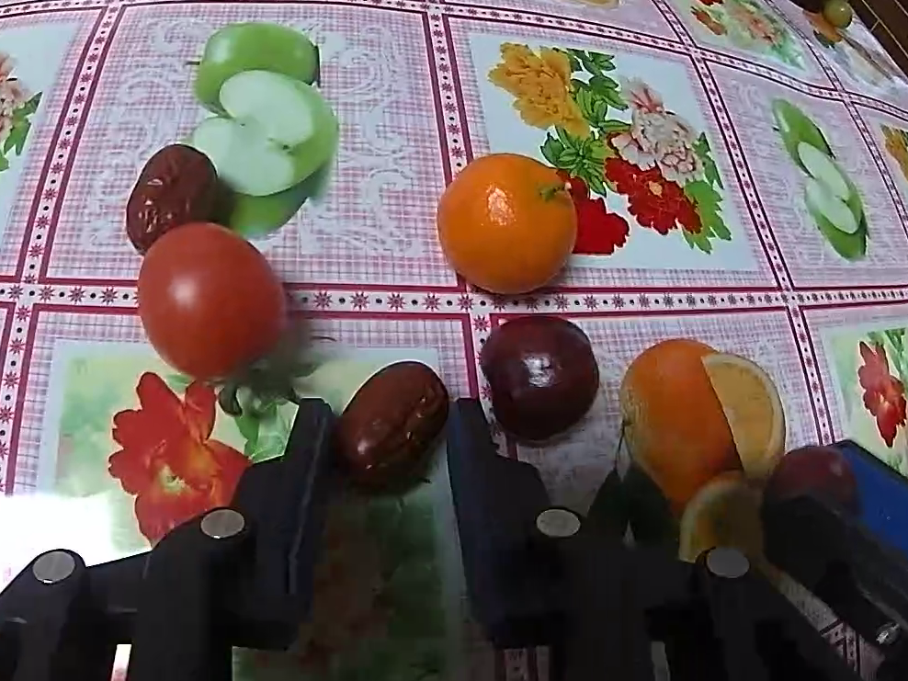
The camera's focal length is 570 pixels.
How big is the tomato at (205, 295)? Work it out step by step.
True size ≈ 3.3 cm
Edges: (166, 232), (248, 365)
Apparent size = √((248 − 166)² + (365 − 232)²) = 156 px
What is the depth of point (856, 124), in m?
0.226
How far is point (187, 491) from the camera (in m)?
0.115
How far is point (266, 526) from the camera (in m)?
0.081
